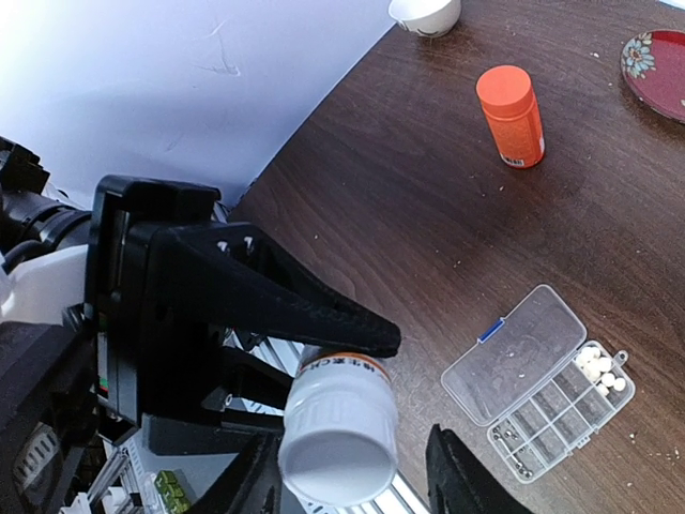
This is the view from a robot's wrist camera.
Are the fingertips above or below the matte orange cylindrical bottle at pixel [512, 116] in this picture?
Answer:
below
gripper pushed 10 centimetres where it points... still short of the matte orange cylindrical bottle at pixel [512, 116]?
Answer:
yes
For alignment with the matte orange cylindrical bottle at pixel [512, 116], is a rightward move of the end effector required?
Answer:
yes
